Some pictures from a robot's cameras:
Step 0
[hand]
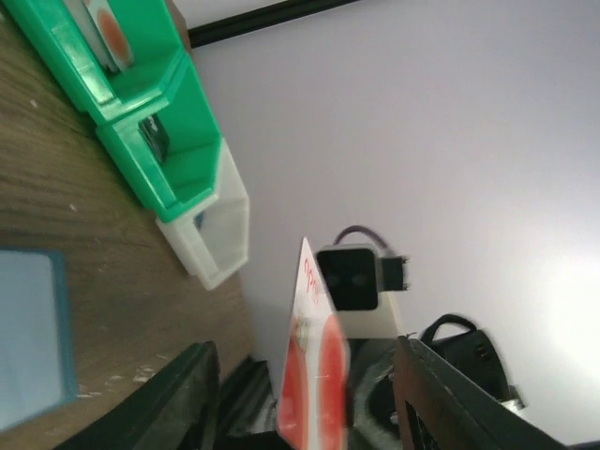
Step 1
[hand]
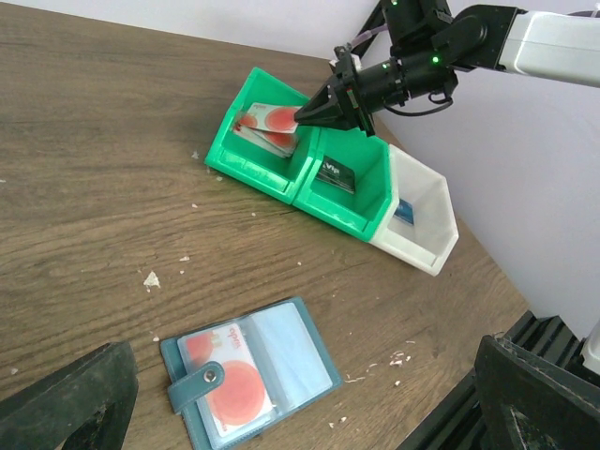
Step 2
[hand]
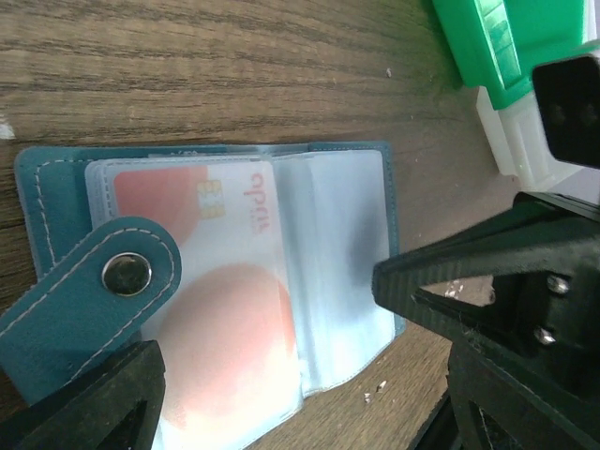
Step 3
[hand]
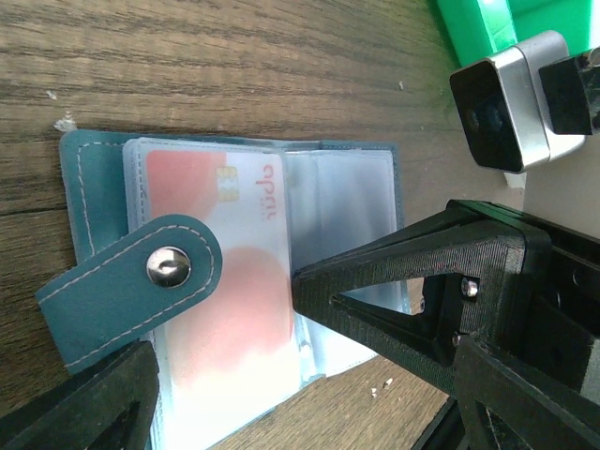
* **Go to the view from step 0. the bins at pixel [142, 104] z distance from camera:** 0.338 meters
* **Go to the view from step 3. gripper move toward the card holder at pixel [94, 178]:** 0.057 meters to the left, then 0.043 meters up, then 0.022 meters forward
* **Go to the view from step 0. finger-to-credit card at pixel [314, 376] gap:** 0.024 meters
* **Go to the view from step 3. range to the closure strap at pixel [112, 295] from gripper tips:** 0.049 meters
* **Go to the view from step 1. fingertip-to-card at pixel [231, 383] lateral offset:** 0.065 meters to the left
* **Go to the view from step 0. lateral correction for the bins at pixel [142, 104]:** 0.151 meters to the left
